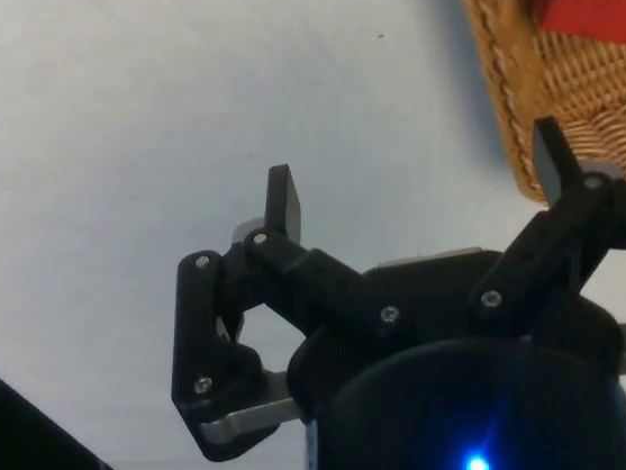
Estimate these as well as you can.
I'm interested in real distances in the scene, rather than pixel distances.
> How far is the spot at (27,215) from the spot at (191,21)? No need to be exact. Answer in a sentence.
I'd say 204mm.
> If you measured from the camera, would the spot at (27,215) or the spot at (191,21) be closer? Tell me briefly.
Closer: the spot at (191,21)
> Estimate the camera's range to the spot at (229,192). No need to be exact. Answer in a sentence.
That's 495mm.
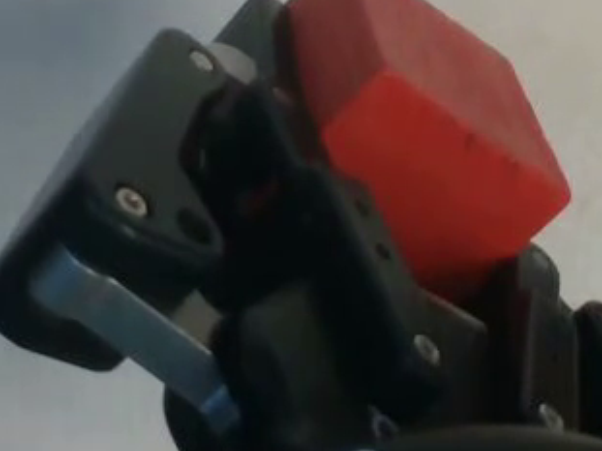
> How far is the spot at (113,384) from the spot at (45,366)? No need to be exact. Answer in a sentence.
I'd say 28mm.
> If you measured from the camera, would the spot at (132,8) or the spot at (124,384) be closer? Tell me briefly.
Closer: the spot at (132,8)
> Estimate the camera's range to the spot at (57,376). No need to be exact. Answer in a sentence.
That's 450mm.
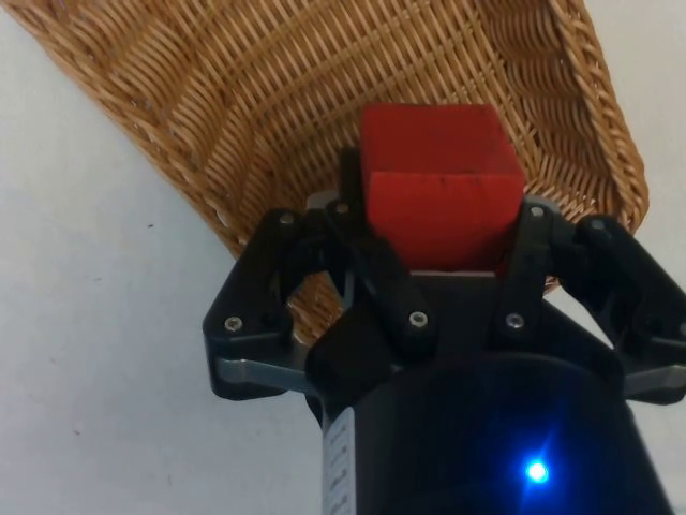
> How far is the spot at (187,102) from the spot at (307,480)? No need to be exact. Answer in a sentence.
I'd say 339mm.
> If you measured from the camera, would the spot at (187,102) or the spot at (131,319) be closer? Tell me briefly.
Closer: the spot at (187,102)
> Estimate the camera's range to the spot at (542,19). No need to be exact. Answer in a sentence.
That's 285mm.
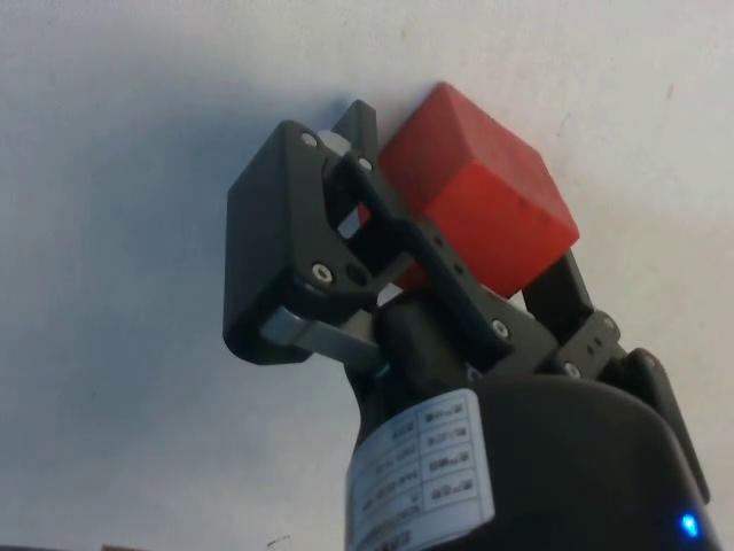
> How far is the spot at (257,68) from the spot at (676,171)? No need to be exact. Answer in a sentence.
I'd say 161mm.
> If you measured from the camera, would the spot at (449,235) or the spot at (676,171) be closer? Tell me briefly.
Closer: the spot at (449,235)
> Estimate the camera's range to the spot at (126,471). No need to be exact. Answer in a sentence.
That's 355mm.
